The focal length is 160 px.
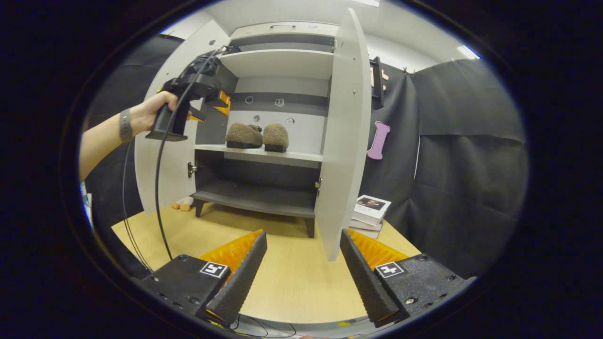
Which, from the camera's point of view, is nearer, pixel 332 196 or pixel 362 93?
pixel 362 93

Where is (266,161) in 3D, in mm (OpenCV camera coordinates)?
(-175, -66, 721)

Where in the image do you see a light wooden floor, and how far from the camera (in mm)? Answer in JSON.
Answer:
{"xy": [282, 278], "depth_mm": 299}

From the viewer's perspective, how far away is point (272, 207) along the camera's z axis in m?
0.48

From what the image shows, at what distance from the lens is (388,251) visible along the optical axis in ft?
0.28

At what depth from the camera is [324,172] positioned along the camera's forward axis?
400 mm

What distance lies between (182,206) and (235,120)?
0.55 meters

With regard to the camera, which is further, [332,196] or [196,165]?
[196,165]

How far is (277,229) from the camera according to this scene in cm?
54.2

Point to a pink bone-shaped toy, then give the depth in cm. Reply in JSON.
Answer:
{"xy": [378, 140], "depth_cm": 93.4}

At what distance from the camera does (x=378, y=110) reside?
2.910 ft

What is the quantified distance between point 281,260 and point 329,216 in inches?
9.09

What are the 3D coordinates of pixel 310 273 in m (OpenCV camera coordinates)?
(0.023, 0.311, 0.328)

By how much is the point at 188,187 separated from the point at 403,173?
128.9 centimetres

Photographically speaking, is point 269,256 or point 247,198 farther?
point 247,198

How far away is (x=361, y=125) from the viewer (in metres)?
0.19

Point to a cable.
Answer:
(158, 197)

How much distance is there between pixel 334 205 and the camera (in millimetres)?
280

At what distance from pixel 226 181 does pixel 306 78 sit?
0.71 metres

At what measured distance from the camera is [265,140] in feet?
1.32
